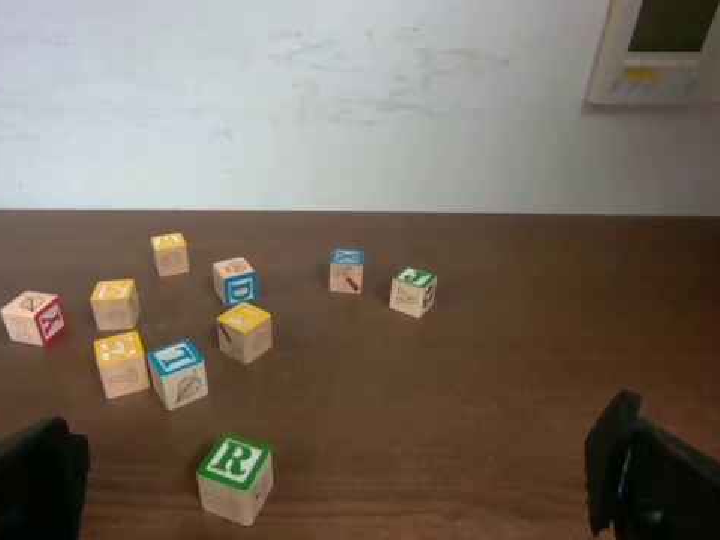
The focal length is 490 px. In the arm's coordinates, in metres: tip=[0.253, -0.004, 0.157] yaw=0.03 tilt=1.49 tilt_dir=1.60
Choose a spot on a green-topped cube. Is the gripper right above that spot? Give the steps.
Green-topped cube: pixel (414, 282)
Where the gripper would land: below the picture
Error right in the picture ≈ 0.086 m
Error up in the picture ≈ 0.297 m
Picture right, in the arm's axes = (cos(yaw), sin(yaw)) = (cos(0.03), sin(0.03)) = (1.000, 0.030)
Picture up, in the arm's axes = (-sin(yaw), cos(yaw)) = (-0.030, 1.000)
Move = error right × picture right + error up × picture up = 0.086 × (1.000, 0.030) + 0.297 × (-0.030, 1.000) = (0.077, 0.300) m
New position = tip + move = (0.253, -0.004) + (0.077, 0.300) = (0.330, 0.296) m
Length of the move = √(0.077² + 0.300²) = 0.310 m
Lined up (within 0.02 m)? 0.310 ≥ 0.02, so no
